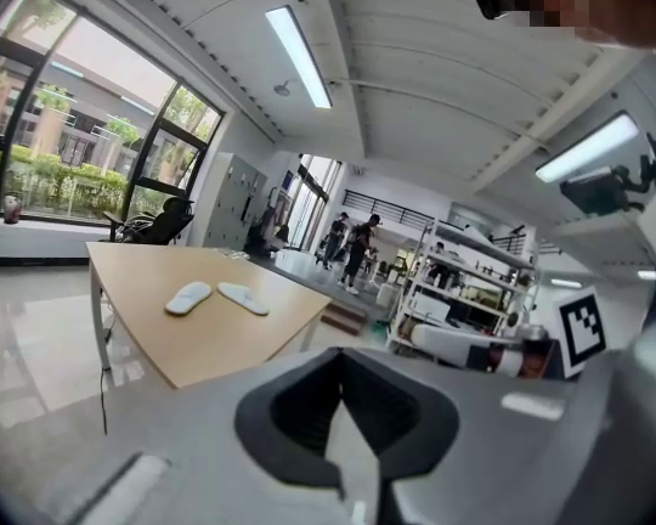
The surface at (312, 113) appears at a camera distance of 225 centimetres.
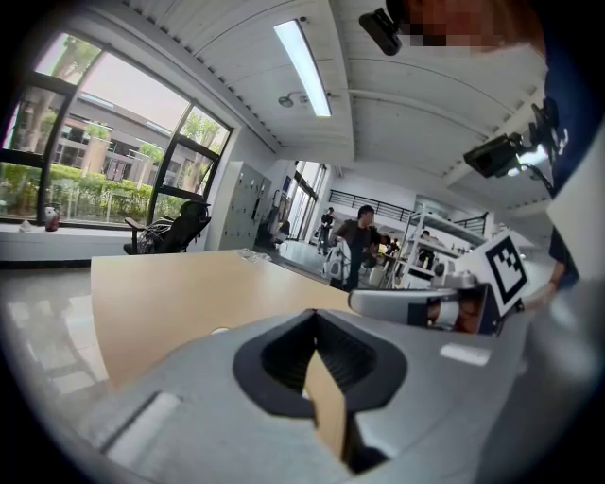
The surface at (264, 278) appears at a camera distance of 74 centimetres.
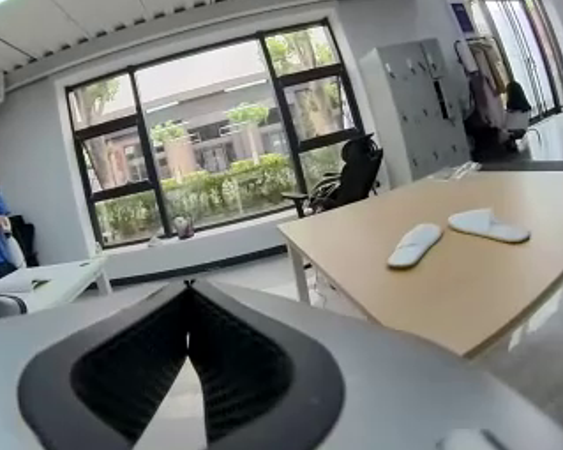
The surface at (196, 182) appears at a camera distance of 287 centimetres.
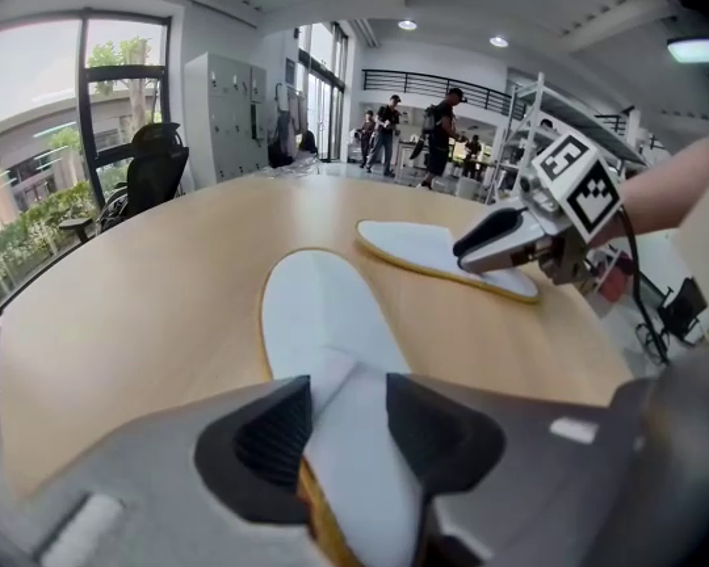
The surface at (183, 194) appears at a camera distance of 165 centimetres.
